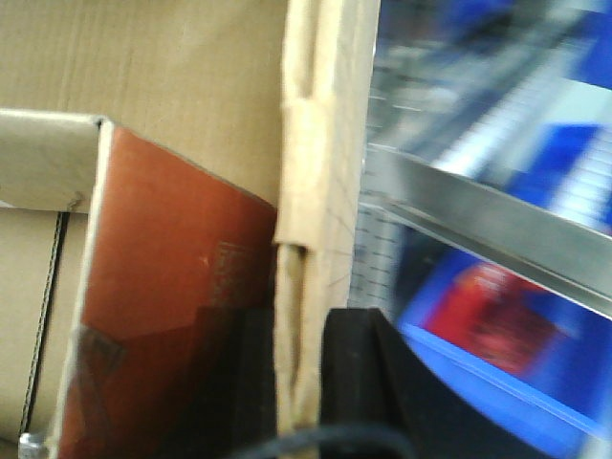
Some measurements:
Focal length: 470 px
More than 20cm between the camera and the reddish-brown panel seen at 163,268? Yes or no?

no

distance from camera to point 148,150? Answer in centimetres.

9.8cm

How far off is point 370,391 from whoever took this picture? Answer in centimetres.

8.3cm

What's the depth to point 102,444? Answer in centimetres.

9.2cm

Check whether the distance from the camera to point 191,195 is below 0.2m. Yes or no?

yes

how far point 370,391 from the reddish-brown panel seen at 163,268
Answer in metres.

0.052m

